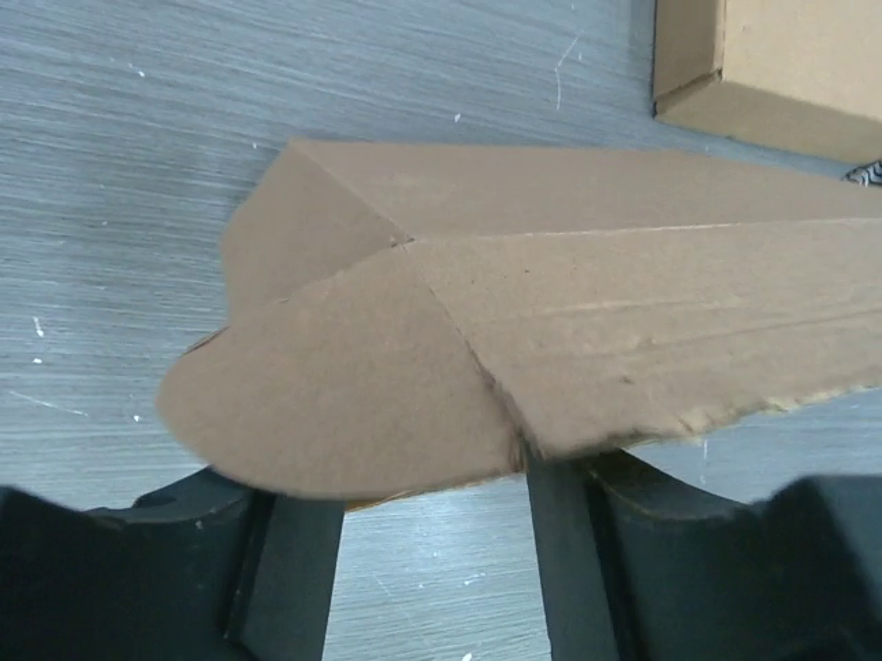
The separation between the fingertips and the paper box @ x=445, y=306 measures 35 mm.
